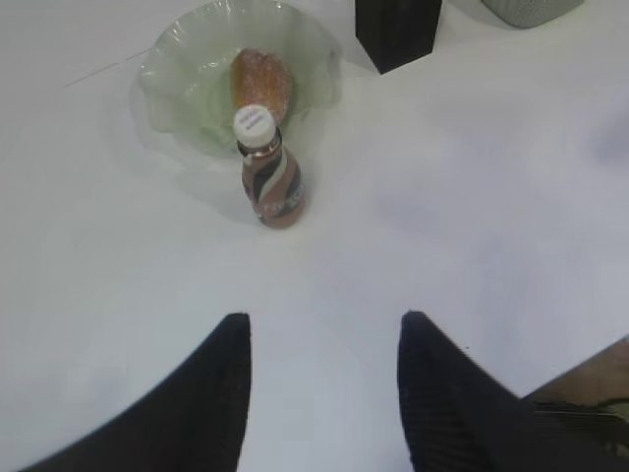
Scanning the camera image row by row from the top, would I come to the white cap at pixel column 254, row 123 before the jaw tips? yes
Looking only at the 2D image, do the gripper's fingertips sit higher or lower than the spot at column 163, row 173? lower
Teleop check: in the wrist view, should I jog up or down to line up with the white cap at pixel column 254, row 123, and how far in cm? 0.4 centimeters up
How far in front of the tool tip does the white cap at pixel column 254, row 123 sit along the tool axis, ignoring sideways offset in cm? 29.6 centimeters
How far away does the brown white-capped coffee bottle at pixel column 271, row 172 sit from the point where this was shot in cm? 42.5 centimeters
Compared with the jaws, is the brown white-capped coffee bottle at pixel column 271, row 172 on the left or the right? left
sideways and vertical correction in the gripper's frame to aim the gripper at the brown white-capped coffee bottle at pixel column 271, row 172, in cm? 4.2 centimeters left, 4.1 centimeters down
